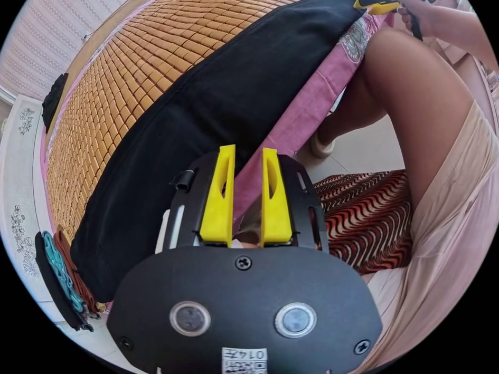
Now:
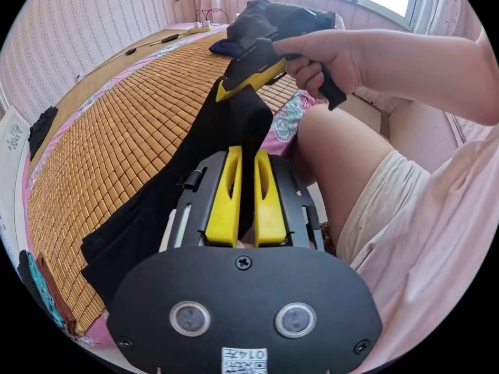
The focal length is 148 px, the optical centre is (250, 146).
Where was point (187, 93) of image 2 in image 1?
[217, 6]
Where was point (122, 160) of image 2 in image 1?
[135, 90]
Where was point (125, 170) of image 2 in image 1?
[139, 101]
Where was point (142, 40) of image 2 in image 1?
out of view
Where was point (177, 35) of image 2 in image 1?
out of view
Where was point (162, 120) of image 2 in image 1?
[186, 35]
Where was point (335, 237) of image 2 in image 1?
[419, 189]
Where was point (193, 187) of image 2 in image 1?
on the gripper
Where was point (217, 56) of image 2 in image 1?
out of view
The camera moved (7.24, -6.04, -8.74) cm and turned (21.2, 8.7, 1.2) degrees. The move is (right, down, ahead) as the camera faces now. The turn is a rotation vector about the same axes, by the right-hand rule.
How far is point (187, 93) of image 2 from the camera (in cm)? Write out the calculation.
In image 1: (217, 6)
Lens distortion: too large to triangulate
Depth ≈ 46.0 cm
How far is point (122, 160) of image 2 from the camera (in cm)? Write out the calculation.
In image 1: (135, 90)
Lens distortion: too large to triangulate
Depth ≈ 31.8 cm
